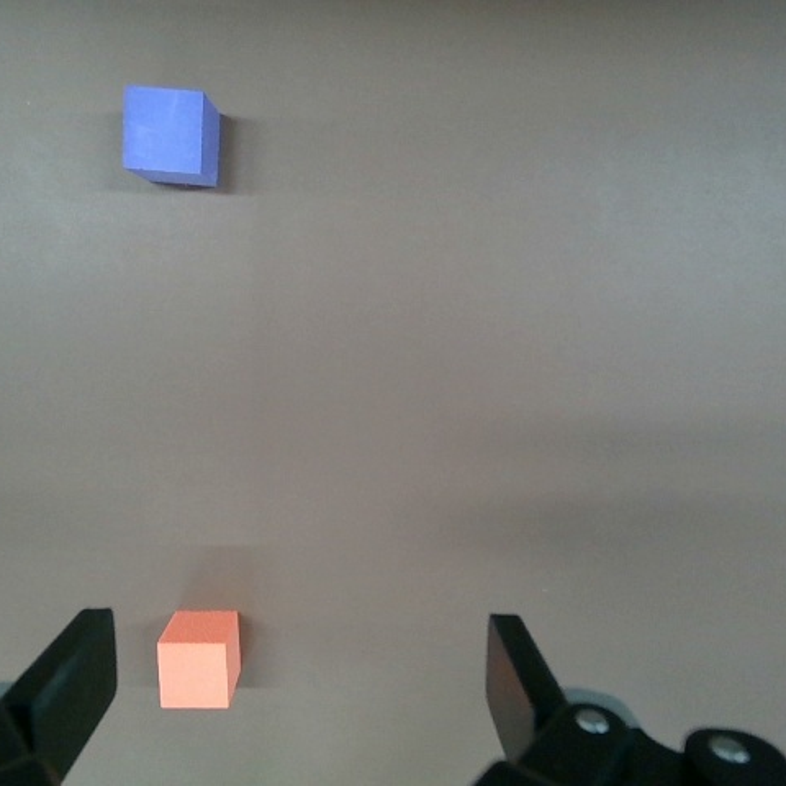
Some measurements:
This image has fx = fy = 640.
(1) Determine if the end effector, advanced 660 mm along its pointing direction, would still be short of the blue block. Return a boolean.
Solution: false
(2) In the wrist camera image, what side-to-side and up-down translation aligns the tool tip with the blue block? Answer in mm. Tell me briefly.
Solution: Needs 120 mm to the left and 227 mm up to point at the blue block.
